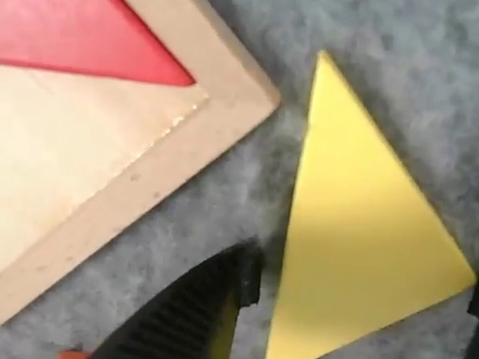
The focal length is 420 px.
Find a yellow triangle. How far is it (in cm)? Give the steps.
Pixel: (371, 255)
Edge pixels: (290, 215), (455, 244)
Apparent size = sqrt((455 - 290)^2 + (244 - 215)^2) = 168 px
Real size ≈ 4.1 cm
Distance from the camera = focal length * real size / apparent size = 420 * 4.1 / 168 = 10.2 cm
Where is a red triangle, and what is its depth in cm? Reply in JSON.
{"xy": [53, 15], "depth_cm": 7.8}
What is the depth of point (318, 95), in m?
0.088
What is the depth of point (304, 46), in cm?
8.8
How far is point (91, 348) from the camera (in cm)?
13.2
